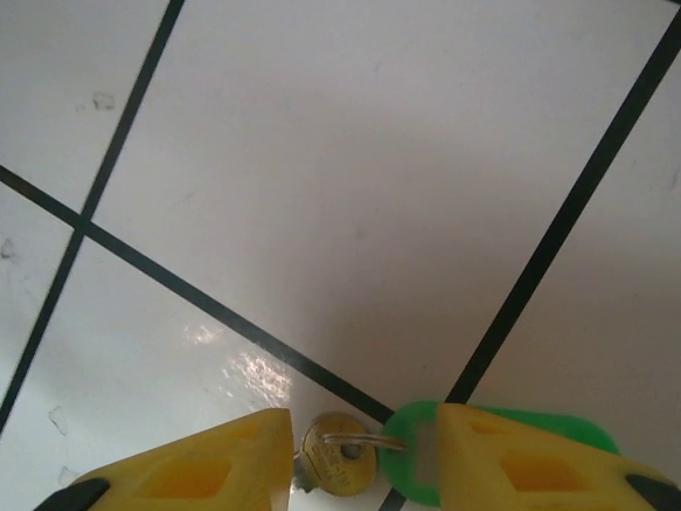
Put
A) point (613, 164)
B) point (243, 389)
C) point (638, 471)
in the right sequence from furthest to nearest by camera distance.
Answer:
point (243, 389)
point (613, 164)
point (638, 471)

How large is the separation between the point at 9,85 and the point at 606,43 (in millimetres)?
142

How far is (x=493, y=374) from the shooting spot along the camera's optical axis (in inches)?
3.71

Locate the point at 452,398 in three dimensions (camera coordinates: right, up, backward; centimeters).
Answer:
(2.4, -3.0, -9.7)

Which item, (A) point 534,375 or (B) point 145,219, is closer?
(A) point 534,375

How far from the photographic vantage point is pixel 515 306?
3.65 inches

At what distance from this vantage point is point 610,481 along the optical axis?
60 mm

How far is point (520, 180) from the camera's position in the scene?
91 millimetres

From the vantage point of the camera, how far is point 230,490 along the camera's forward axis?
6.2cm

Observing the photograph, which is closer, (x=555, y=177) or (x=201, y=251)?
(x=555, y=177)

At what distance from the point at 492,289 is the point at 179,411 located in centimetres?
8.0

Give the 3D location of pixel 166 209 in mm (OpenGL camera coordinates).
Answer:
(-42, 11, -112)

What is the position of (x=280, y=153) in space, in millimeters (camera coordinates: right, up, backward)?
(-13, 23, -104)

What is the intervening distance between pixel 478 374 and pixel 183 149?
0.084 meters

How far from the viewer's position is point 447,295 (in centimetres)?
9.6

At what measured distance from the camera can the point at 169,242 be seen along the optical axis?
0.112 metres

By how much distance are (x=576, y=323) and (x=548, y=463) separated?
1.25 inches

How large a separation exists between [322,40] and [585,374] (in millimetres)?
88

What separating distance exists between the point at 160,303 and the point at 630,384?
105mm

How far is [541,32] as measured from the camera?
8.9 centimetres

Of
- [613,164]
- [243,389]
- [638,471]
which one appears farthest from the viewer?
[243,389]

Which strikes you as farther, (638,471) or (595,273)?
(595,273)

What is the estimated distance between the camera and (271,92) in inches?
4.09
